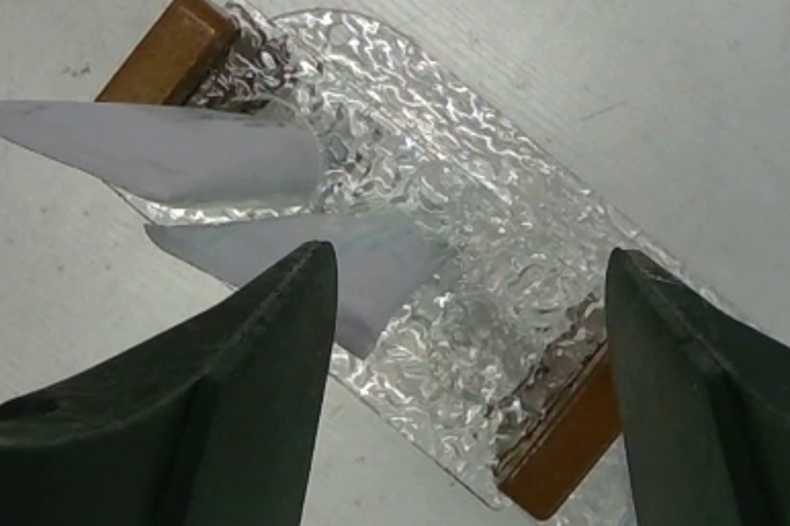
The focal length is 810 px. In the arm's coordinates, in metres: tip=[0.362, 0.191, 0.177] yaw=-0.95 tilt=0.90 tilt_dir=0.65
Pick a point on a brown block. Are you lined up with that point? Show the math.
Brown block: pixel (189, 39)
Where the gripper would land if it went straight down: (489, 227)
Error right in the picture ≈ -0.090 m
Error up in the picture ≈ 0.060 m
Picture right, in the arm's axes = (cos(yaw), sin(yaw)) = (cos(-0.95), sin(-0.95)) = (0.582, -0.813)
Picture up, in the arm's axes = (-sin(yaw), cos(yaw)) = (0.813, 0.582)
Move = error right × picture right + error up × picture up = -0.090 × (0.582, -0.813) + 0.060 × (0.813, 0.582) = (-0.004, 0.108) m
Target = tip + move = (0.362, 0.191) + (-0.004, 0.108) = (0.358, 0.299) m
Distance to move = √((-0.004)² + 0.108²) = 0.108 m
Lined up (within 0.02 m)? 0.108 ≥ 0.02, so no
